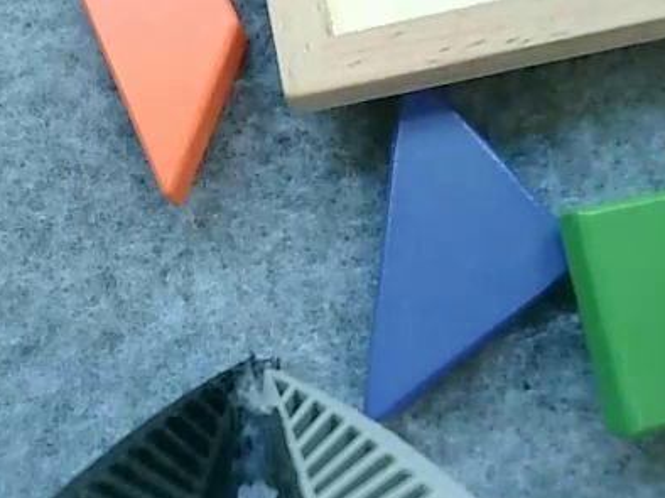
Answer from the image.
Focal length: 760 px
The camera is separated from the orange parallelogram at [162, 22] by 0.137 m.
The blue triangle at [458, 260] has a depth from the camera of 0.126 m.
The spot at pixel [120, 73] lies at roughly 0.138 m from the camera.
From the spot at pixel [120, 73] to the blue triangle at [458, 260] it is 0.069 m.
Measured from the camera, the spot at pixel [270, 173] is 0.143 m away.
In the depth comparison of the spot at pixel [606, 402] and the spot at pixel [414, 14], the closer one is the spot at pixel [606, 402].
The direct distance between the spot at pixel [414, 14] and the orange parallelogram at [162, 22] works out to 0.045 m.
